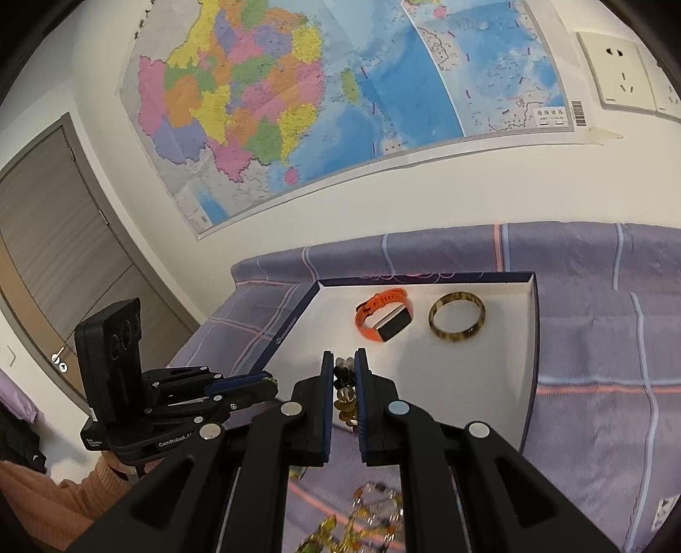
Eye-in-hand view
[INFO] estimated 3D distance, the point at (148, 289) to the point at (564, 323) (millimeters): 1628
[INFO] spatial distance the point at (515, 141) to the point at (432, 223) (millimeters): 161
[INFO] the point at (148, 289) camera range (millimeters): 1169
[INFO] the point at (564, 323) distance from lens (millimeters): 179
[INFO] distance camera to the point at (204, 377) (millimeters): 200
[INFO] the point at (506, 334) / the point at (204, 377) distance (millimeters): 279
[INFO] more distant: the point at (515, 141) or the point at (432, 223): point at (432, 223)
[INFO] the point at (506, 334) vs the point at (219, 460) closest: point at (219, 460)
